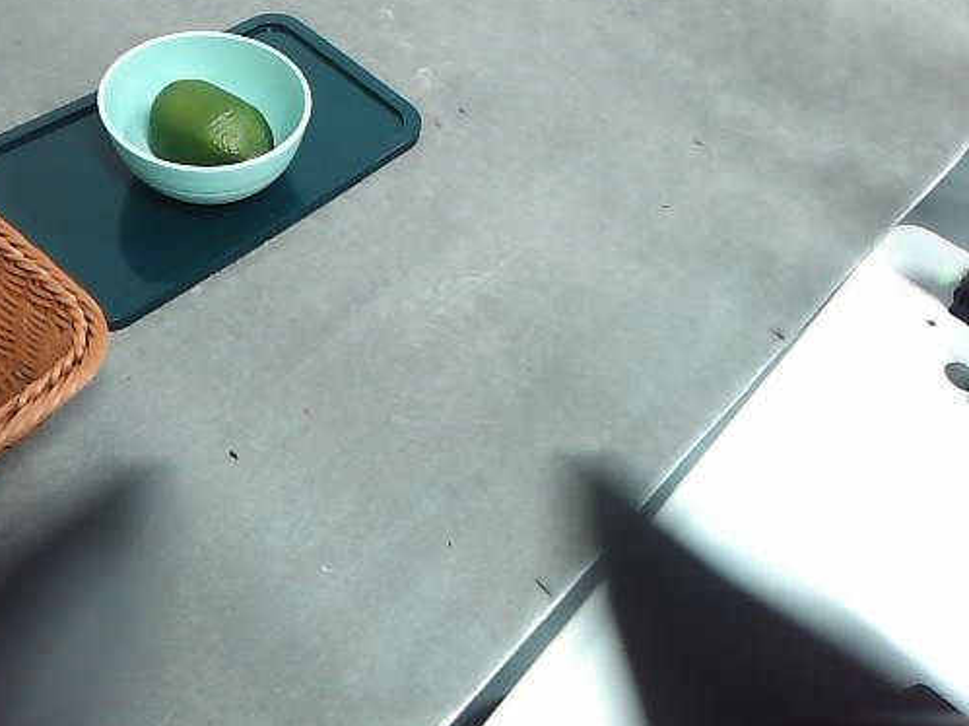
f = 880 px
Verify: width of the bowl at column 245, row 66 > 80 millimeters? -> yep
